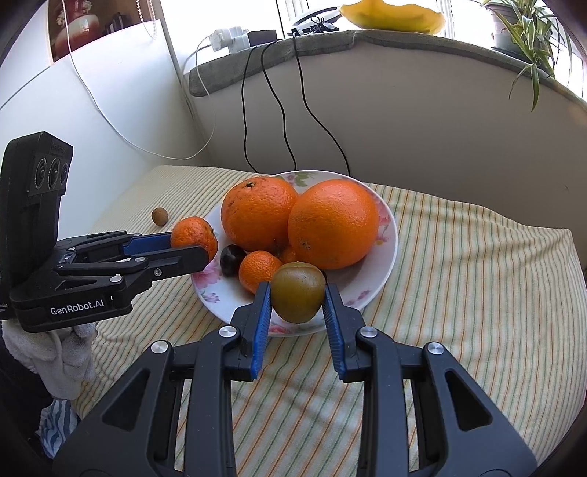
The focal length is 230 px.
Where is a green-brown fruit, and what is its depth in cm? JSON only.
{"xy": [298, 284], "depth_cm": 10.9}
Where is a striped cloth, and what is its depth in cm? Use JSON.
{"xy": [477, 282], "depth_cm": 14.5}
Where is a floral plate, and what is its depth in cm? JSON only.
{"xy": [361, 280], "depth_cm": 15.2}
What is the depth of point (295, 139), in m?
0.43
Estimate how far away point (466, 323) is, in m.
0.13
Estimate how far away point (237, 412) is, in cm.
11.5
